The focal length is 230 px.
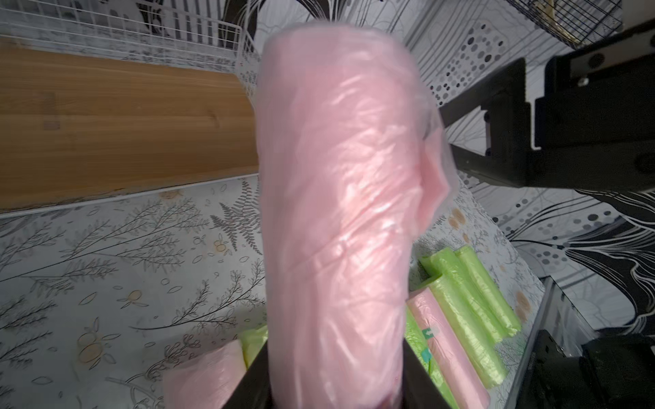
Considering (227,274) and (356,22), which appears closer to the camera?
(227,274)

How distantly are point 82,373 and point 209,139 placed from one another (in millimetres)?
239

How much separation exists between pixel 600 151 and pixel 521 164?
3.1 centimetres

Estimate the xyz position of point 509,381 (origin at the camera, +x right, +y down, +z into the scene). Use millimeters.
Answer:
(279, 260, 361)

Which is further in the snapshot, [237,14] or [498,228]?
[498,228]

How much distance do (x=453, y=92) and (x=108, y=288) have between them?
2.657 feet

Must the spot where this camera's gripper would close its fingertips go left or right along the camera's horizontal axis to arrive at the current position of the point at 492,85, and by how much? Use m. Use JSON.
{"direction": "right", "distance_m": 0.084}

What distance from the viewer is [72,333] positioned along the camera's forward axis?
17.3 centimetres

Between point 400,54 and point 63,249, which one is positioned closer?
point 400,54

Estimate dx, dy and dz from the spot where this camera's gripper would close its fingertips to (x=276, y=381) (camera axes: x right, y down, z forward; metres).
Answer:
(-0.014, -0.008, -0.036)

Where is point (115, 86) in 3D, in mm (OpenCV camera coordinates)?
(-260, -135, 277)

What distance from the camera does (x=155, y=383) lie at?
7.08 inches

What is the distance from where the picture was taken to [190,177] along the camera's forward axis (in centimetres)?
26.8

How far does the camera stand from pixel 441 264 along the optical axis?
359 millimetres

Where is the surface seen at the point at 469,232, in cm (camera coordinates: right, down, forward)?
(31.2, 5.7, 52.3)

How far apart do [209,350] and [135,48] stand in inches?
15.85

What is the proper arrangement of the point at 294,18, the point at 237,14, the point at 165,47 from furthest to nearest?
the point at 294,18 > the point at 237,14 > the point at 165,47

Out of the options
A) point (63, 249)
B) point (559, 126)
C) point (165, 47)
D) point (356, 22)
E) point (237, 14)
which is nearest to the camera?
point (559, 126)

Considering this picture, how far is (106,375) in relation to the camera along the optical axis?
6.69 inches

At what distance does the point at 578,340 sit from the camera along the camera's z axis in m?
0.507

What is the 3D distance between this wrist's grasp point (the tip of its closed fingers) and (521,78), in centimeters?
15.9

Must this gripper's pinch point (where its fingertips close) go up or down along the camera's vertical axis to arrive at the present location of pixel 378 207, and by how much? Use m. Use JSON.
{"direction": "up", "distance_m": 0.050}

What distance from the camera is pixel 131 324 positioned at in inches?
7.47

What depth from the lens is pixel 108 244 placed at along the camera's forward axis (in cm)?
20.9

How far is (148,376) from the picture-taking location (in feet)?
0.590

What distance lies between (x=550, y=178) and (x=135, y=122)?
1.256ft

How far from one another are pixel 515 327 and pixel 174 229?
1.622 feet
